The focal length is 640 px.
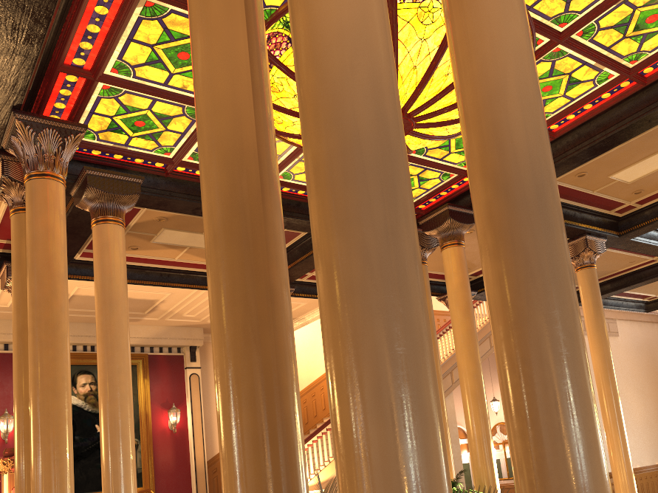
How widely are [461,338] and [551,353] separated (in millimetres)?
6926

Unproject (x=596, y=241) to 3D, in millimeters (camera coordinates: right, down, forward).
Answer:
(4818, -93, 11542)

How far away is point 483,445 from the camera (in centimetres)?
853

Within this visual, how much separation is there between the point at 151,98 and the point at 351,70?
206 inches

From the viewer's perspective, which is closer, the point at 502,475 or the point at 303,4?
the point at 303,4

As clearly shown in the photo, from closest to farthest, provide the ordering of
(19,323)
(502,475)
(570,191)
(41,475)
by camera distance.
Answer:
(41,475), (19,323), (570,191), (502,475)

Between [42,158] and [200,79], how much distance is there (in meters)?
4.11

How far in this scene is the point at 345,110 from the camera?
2140 mm

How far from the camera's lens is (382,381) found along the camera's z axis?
72.0 inches

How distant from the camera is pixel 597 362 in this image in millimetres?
10916

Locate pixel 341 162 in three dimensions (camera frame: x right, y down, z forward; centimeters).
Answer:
(4, -26, 208)

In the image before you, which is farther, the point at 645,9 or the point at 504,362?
the point at 645,9

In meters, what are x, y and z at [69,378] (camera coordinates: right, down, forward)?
(-2.39, 1.22, 5.95)

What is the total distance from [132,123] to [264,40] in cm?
453

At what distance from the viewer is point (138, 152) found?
7.90 m

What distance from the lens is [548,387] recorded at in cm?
228

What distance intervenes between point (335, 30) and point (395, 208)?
634 mm

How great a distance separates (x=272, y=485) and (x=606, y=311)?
68.8 feet

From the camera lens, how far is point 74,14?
5.75 m

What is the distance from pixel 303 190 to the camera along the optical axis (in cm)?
916

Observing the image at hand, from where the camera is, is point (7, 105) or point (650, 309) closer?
point (7, 105)

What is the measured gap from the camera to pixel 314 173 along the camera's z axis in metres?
2.15

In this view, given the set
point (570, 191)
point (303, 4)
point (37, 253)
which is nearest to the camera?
point (303, 4)
